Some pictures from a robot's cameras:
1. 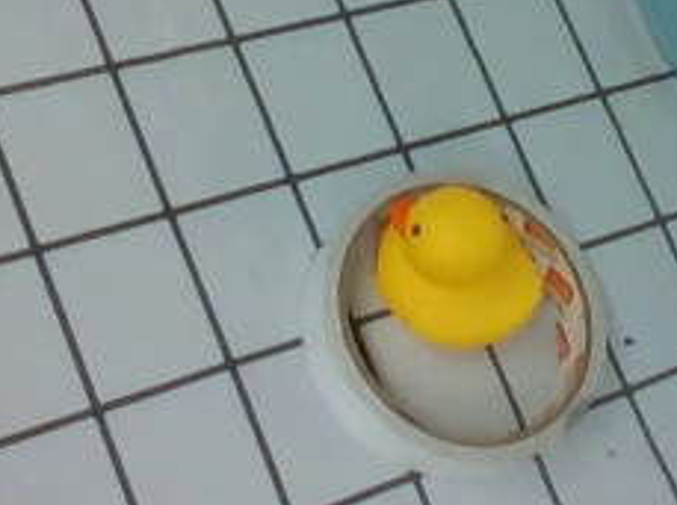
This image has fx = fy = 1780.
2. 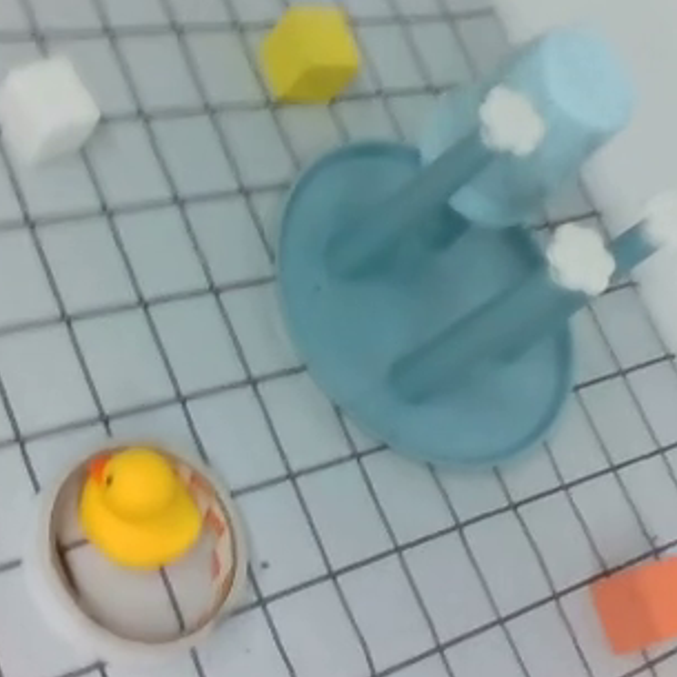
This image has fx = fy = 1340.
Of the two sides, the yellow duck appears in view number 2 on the left.
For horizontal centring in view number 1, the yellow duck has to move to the left.
